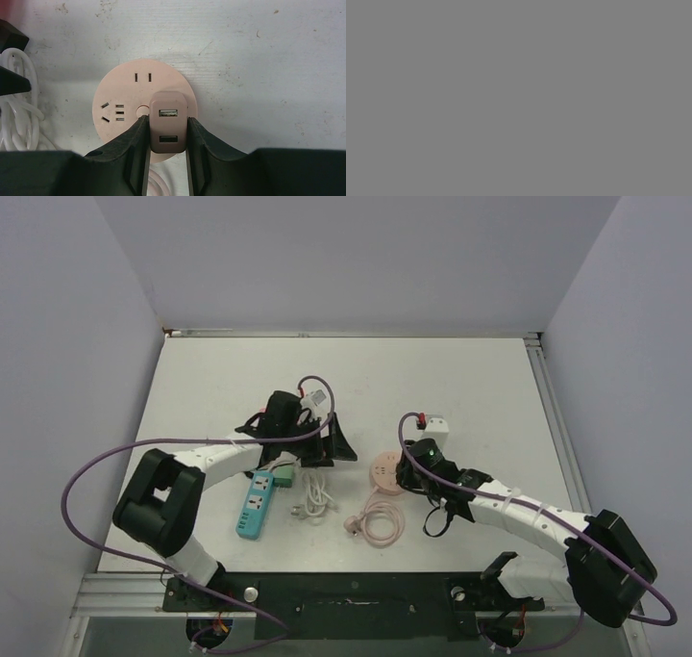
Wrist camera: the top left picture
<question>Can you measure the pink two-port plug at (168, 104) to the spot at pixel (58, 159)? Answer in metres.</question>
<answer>0.097 m</answer>
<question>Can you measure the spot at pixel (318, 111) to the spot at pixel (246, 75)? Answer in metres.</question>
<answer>0.081 m</answer>
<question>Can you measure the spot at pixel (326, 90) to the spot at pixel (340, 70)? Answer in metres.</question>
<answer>0.023 m</answer>
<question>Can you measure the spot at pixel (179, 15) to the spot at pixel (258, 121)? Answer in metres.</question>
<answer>0.151 m</answer>
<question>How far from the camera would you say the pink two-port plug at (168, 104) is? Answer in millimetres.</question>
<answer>128 mm</answer>
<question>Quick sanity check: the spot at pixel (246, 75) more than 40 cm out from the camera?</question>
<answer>no</answer>
